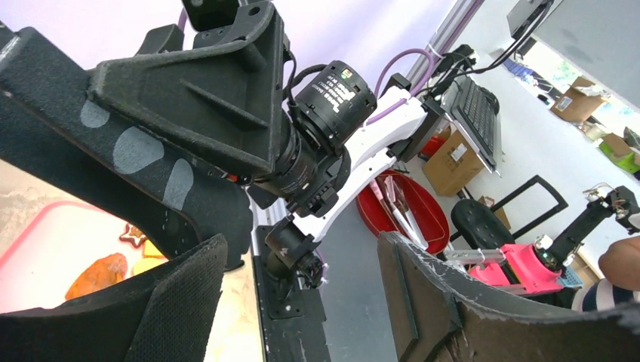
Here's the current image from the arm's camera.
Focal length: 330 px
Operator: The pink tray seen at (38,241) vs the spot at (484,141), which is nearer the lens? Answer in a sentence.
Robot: Between the pink tray seen at (38,241) and the spot at (484,141), the one that comes first in depth is the pink tray seen at (38,241).
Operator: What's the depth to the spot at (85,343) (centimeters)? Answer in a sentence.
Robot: The camera is separated from the spot at (85,343) by 6.0 centimeters.
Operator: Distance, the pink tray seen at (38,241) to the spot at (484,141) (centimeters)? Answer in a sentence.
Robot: The spot at (484,141) lies at a distance from the pink tray seen at (38,241) of about 81.4 centimeters.
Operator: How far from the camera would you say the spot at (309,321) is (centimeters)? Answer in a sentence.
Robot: The z-distance from the camera to the spot at (309,321) is 60.2 centimeters.
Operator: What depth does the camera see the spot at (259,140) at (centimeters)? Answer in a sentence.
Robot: The distance from the camera to the spot at (259,140) is 16.3 centimeters.
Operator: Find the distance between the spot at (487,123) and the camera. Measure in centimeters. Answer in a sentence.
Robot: In this image, the depth of the spot at (487,123) is roughly 77.4 centimeters.
